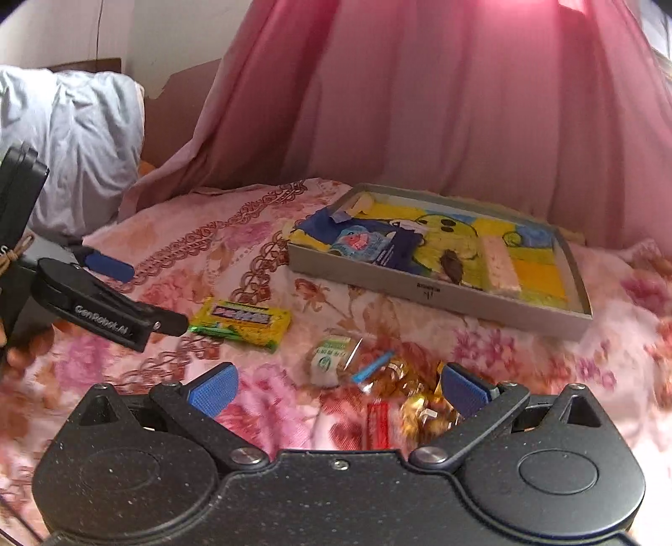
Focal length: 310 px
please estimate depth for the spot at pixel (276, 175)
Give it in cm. Approximately 73.8 centimeters
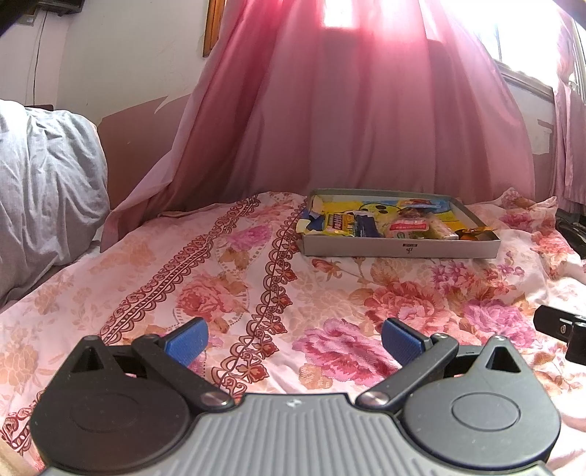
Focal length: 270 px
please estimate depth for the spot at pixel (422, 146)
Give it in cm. Approximately 68.1 centimeters
